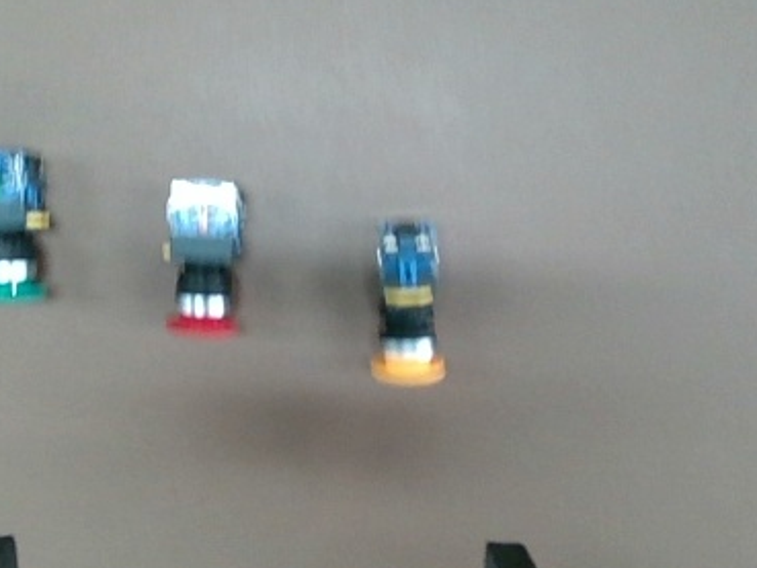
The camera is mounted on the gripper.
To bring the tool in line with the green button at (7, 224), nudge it left.
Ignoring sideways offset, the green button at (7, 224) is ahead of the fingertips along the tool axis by 25.3 cm.
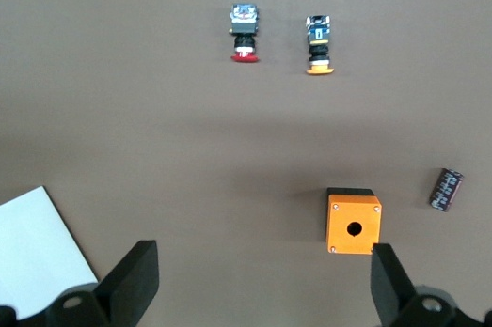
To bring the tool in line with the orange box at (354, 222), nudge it right.
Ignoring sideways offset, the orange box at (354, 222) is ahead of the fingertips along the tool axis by 34.3 cm.
